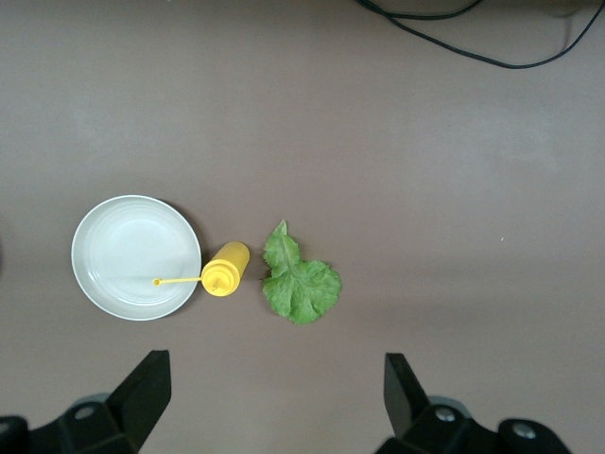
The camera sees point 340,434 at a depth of 25.3 in.
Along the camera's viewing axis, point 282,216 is 23.2 in out.
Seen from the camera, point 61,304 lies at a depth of 23.4 in.
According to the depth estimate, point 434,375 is 25.0 in from the camera.
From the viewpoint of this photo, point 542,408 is 25.6 in away.
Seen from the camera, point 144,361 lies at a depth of 5.4 in.
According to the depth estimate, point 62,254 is 23.0 in from the camera.
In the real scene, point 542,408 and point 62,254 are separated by 34.0 in, point to point.
